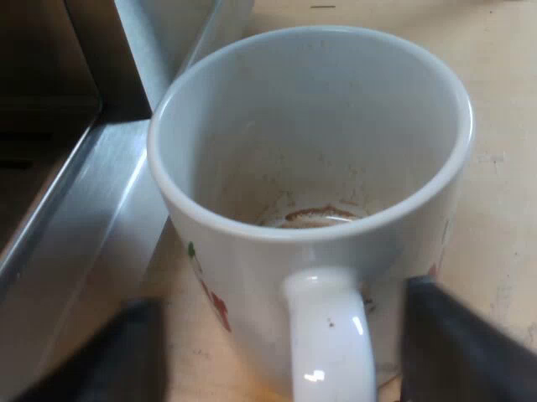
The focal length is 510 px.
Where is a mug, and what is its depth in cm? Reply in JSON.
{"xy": [310, 151], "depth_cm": 18.7}
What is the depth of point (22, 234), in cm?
16.7
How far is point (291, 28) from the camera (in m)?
0.16
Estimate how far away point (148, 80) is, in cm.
19.9
